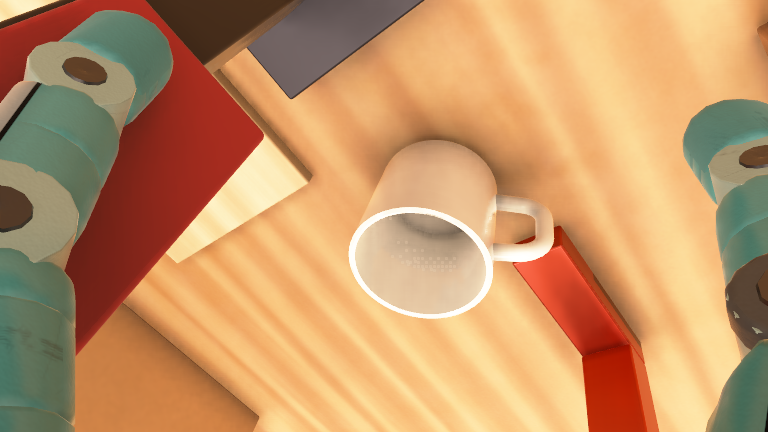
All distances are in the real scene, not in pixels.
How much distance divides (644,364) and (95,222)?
0.432 meters

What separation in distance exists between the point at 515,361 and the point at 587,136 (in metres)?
0.236

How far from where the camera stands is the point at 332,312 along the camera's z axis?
50.4 cm

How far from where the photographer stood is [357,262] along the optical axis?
338 millimetres

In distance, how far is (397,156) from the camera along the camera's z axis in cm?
37.1

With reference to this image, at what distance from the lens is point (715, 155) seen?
9.7 centimetres

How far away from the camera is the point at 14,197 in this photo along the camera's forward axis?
0.214 ft

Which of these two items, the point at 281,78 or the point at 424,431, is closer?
the point at 281,78

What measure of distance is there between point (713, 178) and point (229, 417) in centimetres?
62.4

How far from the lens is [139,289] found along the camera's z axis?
0.551 meters

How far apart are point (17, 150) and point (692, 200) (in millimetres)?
384

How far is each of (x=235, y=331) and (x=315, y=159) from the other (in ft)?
0.817

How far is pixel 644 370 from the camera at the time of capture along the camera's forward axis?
0.409 m

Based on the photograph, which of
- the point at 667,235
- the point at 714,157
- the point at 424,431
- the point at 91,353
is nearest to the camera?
the point at 714,157

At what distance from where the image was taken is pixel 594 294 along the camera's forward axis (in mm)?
389

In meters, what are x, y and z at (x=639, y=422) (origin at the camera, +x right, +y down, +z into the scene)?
(0.173, 0.140, 0.356)

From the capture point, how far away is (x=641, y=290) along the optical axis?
0.408 meters

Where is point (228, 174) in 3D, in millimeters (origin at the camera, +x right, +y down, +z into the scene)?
(-38, -10, 128)

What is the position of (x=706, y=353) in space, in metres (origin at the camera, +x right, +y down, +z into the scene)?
(0.265, 0.113, 0.430)

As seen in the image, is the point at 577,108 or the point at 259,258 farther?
the point at 259,258

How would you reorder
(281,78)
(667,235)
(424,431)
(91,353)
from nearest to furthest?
(281,78), (667,235), (91,353), (424,431)

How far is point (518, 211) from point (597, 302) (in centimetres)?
10.2

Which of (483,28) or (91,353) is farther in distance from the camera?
(91,353)
